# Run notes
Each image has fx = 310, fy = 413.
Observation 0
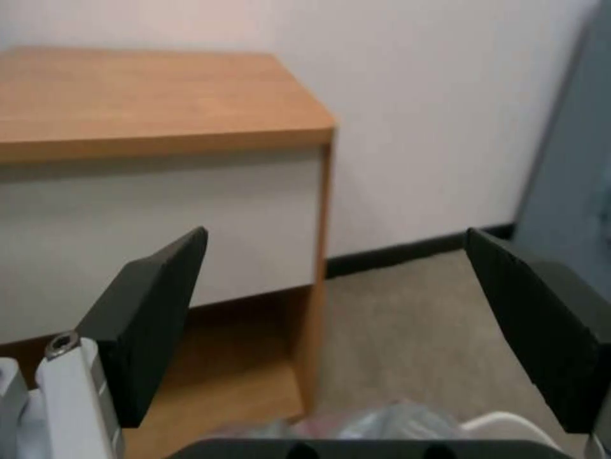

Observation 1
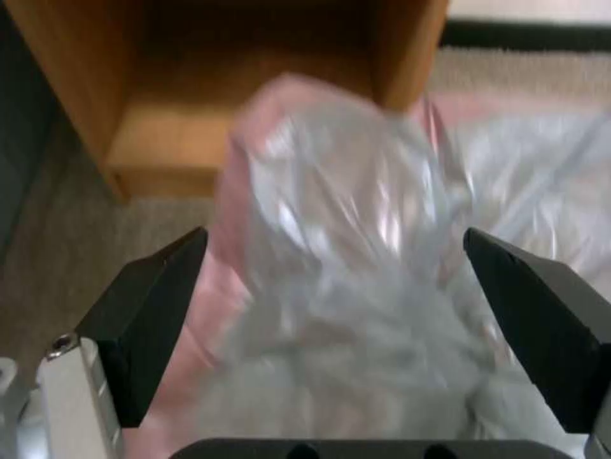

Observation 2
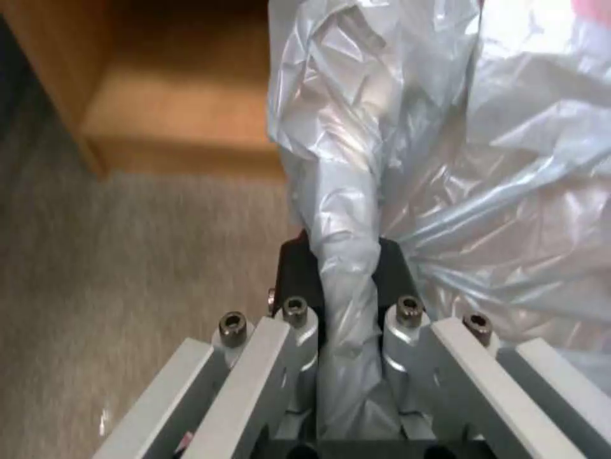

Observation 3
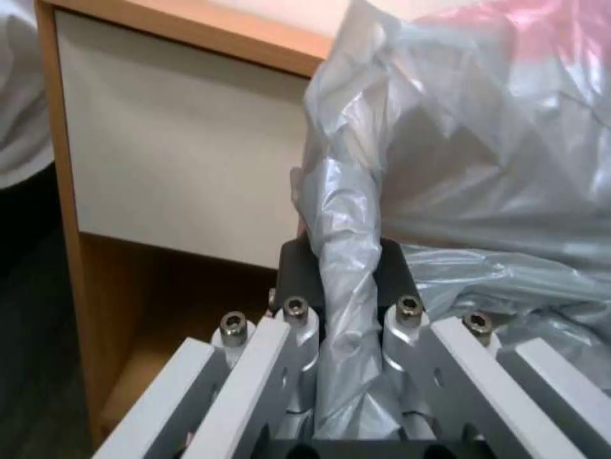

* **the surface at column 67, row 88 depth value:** 0.24 metres.
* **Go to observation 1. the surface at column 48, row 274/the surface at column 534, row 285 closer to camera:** The surface at column 534, row 285.
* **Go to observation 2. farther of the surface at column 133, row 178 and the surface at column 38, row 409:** The surface at column 133, row 178.
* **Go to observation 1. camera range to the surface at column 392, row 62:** 0.38 metres.
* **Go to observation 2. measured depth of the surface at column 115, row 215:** 0.40 metres.
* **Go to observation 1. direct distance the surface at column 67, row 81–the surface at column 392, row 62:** 0.37 metres.
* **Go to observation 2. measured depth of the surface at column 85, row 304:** 0.36 metres.
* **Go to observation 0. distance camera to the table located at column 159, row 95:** 0.33 metres.
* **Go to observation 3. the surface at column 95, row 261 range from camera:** 0.33 metres.
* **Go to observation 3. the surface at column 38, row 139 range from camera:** 0.33 metres.
